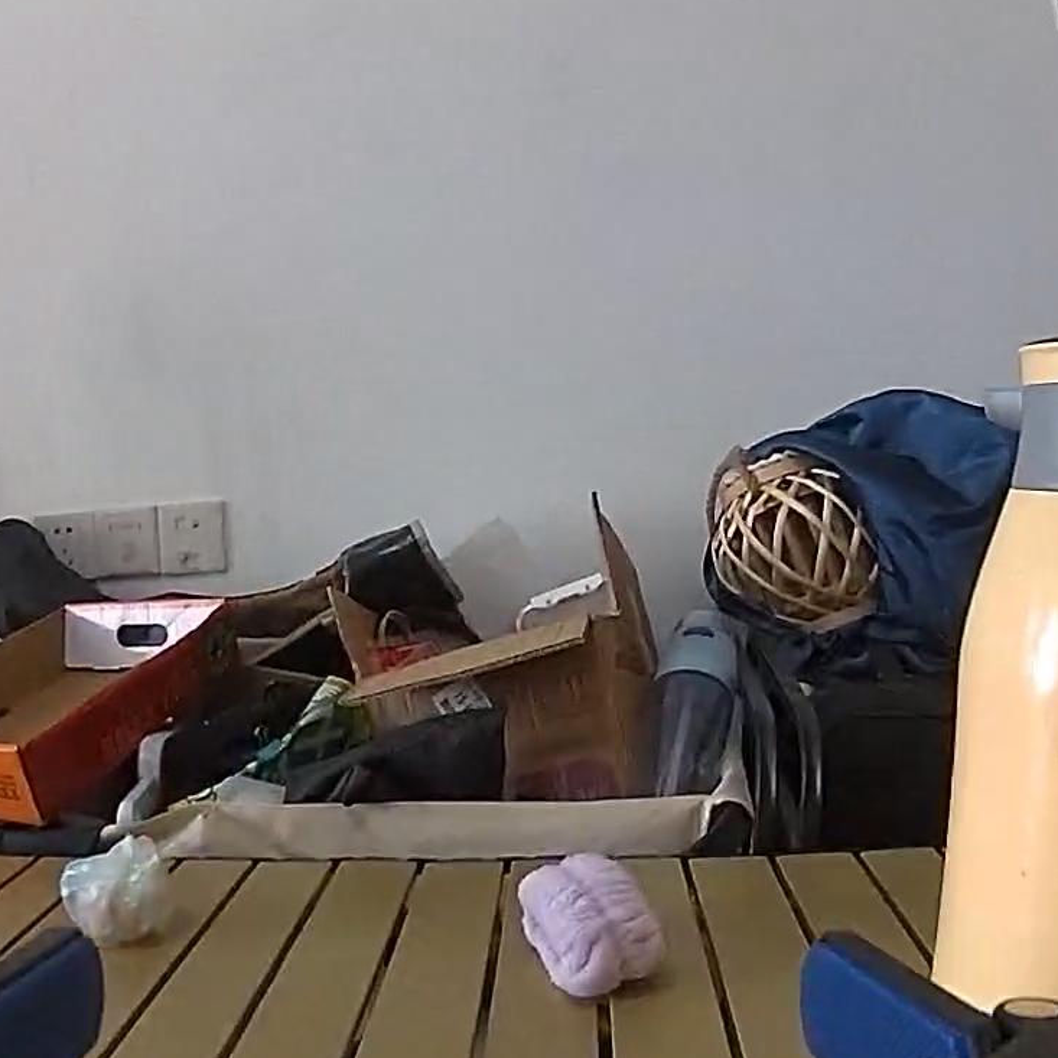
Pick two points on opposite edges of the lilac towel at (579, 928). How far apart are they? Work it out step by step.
Physical size ≈ 6.0 cm
Edge pixels: (536, 950), (643, 896)
Size in the image = √((643 − 536)² + (950 − 896)²) = 120 px
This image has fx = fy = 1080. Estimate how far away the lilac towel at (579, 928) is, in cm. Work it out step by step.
Depth = focal length × physical size ÷ size in the image = 1080 × 6.0 ÷ 120 = 54.0 cm
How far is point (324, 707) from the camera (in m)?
0.94
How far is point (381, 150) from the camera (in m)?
1.17
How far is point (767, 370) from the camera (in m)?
1.18
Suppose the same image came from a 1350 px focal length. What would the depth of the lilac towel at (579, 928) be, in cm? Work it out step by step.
Depth = focal length × physical size ÷ size in the image = 1350 × 6.0 ÷ 120 = 67.5 cm
